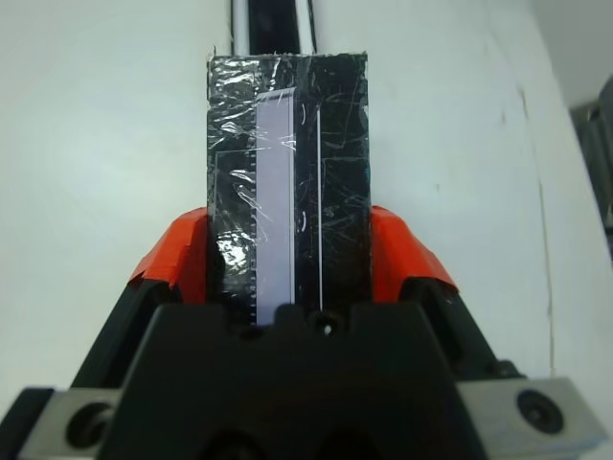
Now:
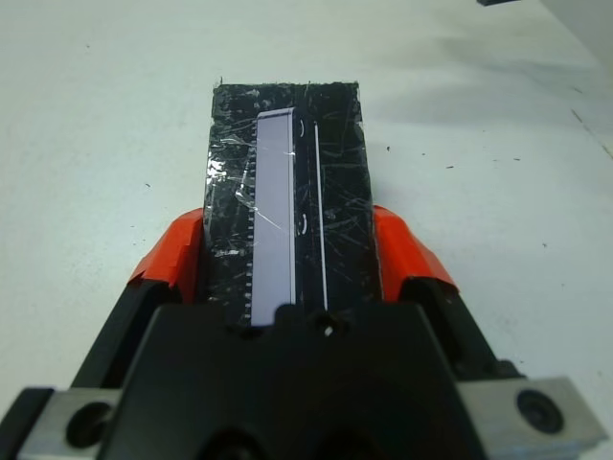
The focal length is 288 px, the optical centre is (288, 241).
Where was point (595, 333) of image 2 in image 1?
[434, 112]
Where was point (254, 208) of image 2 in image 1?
moved
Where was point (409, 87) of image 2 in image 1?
out of view
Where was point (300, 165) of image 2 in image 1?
moved
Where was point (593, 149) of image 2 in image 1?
[477, 24]
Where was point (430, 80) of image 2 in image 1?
out of view
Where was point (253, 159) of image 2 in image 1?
moved
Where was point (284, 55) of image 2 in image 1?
out of view
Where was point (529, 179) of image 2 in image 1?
[427, 32]
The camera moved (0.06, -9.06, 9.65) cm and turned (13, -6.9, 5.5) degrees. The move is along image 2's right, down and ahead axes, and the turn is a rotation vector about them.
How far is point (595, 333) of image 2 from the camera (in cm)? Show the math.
In image 1: (434, 112)
Lens distortion: too large to triangulate
Estimated depth ~ 10.8 cm
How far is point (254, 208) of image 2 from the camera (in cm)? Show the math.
In image 1: it moved, so can't triangulate
Estimated depth ~ 10.9 cm
